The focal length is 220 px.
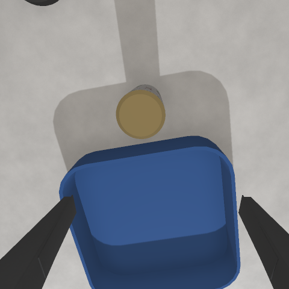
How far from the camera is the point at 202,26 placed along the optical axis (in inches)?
12.56

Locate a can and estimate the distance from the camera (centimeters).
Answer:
(141, 112), 22.8 centimeters

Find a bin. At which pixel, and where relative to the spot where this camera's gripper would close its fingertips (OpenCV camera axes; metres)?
[156,215], offset (0.016, 0.104, 0.295)

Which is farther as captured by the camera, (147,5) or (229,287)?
(229,287)

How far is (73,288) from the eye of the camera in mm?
489

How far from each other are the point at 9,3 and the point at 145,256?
0.49m

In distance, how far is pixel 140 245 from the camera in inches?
17.42

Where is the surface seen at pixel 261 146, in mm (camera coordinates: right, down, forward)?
(204, 3, 371)

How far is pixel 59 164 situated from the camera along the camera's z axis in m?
0.40

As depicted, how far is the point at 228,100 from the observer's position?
1.149 ft

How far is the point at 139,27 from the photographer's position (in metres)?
0.32

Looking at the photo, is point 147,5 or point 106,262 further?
point 106,262

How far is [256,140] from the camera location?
36.8 centimetres

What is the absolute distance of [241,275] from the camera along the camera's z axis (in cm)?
46.1

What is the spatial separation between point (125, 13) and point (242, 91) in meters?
0.21

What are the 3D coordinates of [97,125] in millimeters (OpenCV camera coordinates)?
(-80, -31, 373)

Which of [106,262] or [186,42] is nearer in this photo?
[186,42]

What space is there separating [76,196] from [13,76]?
224 millimetres

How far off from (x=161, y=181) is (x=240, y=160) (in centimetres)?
14.6
